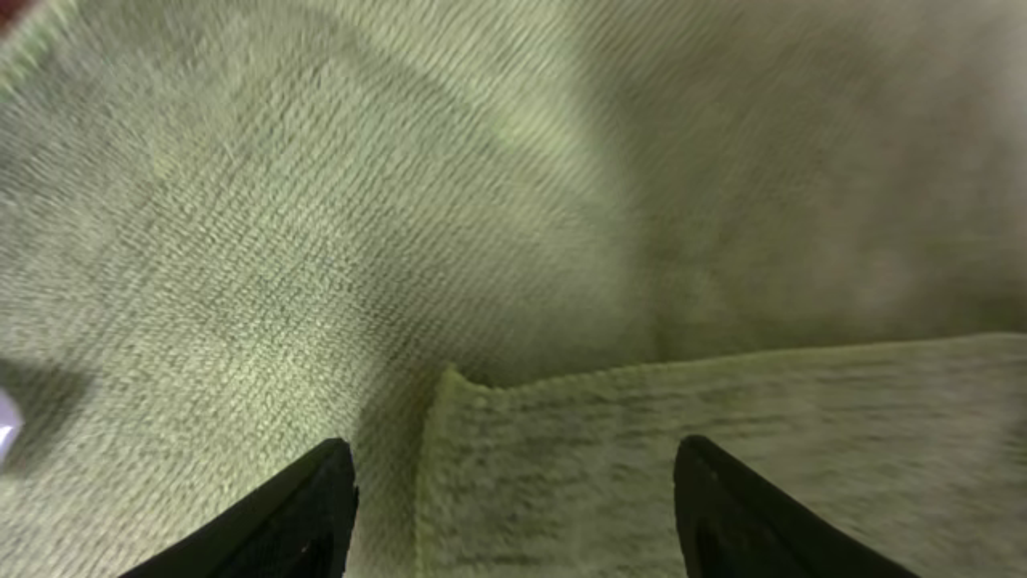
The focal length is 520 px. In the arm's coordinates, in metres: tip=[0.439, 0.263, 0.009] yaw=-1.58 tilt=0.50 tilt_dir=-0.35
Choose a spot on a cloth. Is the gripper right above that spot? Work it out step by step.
Cloth: at (344, 193)
Going straight down, the gripper lands at: (498, 460)
Error right in the image ~ -0.031 m
Error up in the image ~ 0.053 m
Image right, in the arm's axes = (cos(yaw), sin(yaw)) = (cos(-1.58), sin(-1.58)) = (-0.009, -1.000)
Image up, in the arm's axes = (-sin(yaw), cos(yaw)) = (1.000, -0.009)
Move = error right * image right + error up * image up = -0.031 * (-0.009, -1.000) + 0.053 * (1.000, -0.009) = (0.053, 0.031) m
Goal = tip + move = (0.439, 0.263) + (0.053, 0.031) = (0.492, 0.294) m
Distance to move = sqrt(0.053**2 + 0.031**2) = 0.061 m
Lined up (within 0.02 m)? 0.061 >= 0.02, so no
